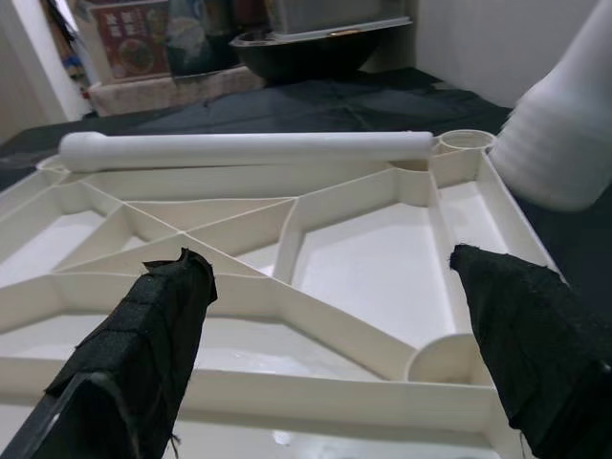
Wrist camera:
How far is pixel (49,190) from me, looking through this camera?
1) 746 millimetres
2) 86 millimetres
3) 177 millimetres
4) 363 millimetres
4) 363 millimetres
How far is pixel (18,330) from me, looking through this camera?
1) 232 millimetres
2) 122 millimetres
1) 232 millimetres
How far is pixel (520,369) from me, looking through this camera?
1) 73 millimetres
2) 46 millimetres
1) 73 millimetres
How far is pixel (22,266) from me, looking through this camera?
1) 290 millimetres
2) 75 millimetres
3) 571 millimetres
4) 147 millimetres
1) 290 millimetres
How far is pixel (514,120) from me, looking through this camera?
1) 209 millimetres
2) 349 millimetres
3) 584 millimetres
1) 209 millimetres
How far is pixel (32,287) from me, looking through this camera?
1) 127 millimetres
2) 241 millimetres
2) 241 millimetres
